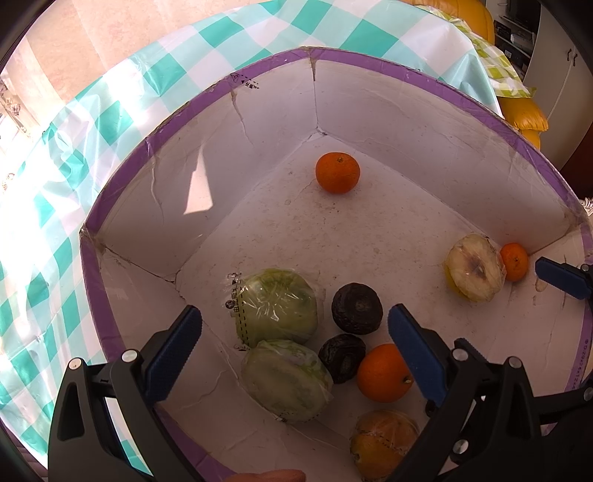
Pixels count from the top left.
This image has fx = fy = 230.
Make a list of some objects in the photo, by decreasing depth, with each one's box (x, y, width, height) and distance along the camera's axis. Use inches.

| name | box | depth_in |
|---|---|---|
| orange fruit | [315, 152, 45, 42] | 7.5 |
| white box | [81, 48, 512, 434] | 7.5 |
| black round fruit | [332, 283, 51, 52] | 5.9 |
| wrapped green cabbage | [235, 268, 83, 80] | 5.5 |
| black round fruit | [319, 334, 47, 50] | 5.5 |
| orange fruit | [357, 343, 56, 60] | 4.7 |
| wrapped green cabbage | [242, 340, 91, 83] | 4.3 |

